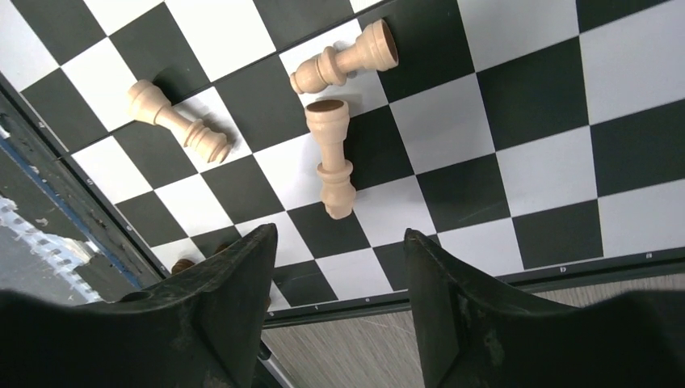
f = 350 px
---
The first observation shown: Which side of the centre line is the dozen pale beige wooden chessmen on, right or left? left
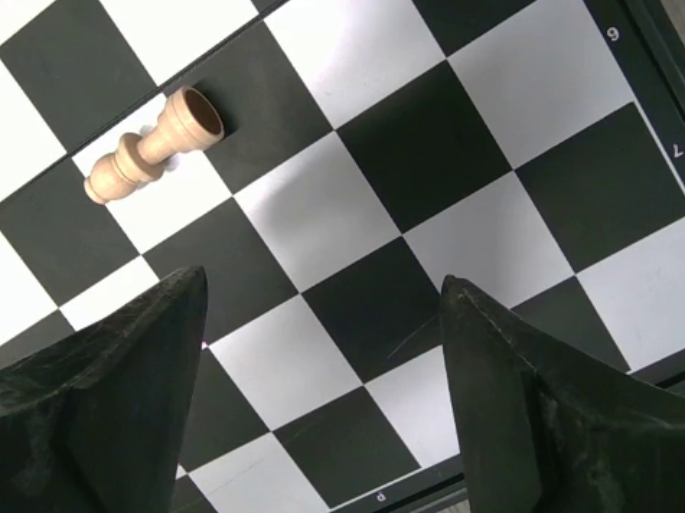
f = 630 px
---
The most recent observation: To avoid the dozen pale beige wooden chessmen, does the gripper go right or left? right
